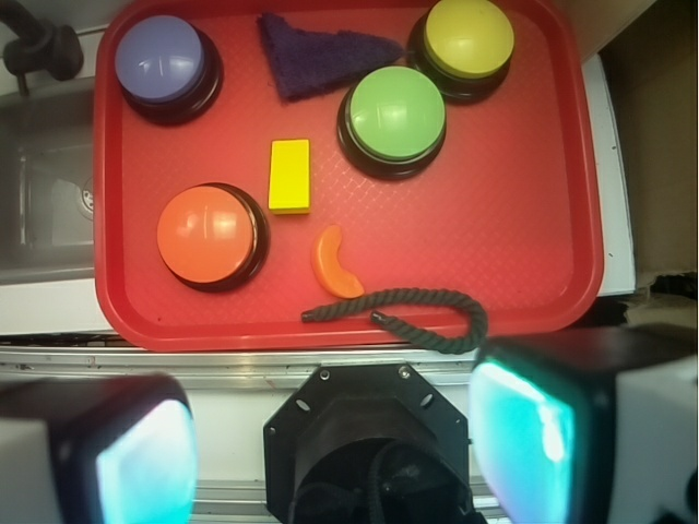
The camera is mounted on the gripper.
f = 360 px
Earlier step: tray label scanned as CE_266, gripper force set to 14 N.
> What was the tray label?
The tray label was CE_266.
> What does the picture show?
A robot gripper's view of a red tray with colourful push buttons and a few small objects on it, next to a sink.
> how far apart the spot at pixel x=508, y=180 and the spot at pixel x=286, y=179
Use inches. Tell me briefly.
Best guess: 7.4 in.
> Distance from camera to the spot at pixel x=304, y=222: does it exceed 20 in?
no
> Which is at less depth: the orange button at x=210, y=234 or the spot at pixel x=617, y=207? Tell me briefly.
The orange button at x=210, y=234 is closer to the camera.
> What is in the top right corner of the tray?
A yellow push button
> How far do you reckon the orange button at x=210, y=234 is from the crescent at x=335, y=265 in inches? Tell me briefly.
The distance is about 3.9 in.
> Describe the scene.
A red tray holds four round push buttons in blue, yellow, green and orange, along with a yellow block, a dark purple fuzzy triangle, an orange curved piece and a dark rope. Part of a grey sink and a dark tap are visible on the left. Two gripper fingers with glowing blue-green pads reach in from the bottom of the view.
